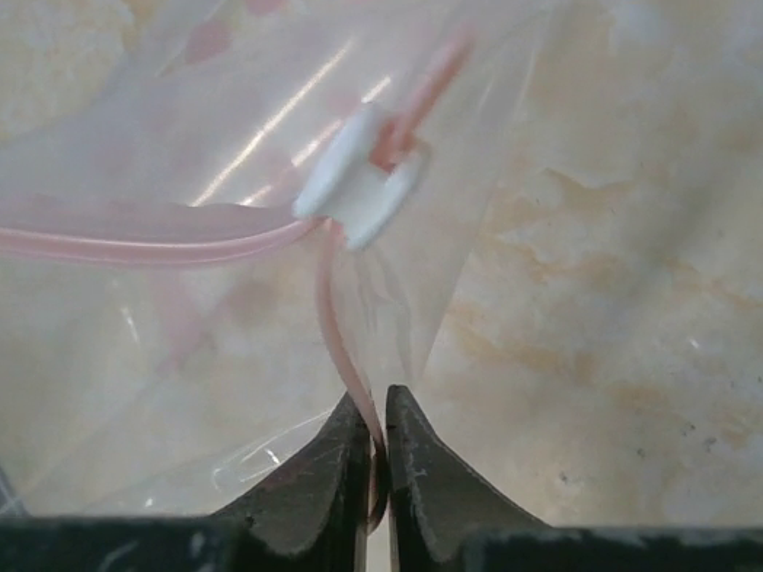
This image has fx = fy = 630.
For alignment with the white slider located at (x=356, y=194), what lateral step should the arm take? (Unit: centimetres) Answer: left: 1.2 cm
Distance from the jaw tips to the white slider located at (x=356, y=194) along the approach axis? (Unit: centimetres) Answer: roughly 11.9 cm
